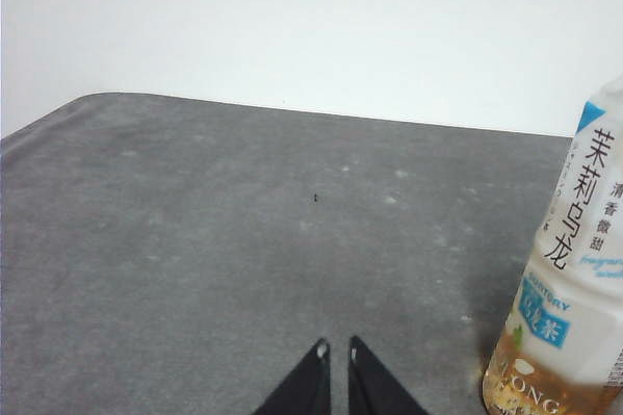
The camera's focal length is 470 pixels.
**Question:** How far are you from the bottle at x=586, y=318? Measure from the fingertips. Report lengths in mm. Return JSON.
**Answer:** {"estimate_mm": 128}

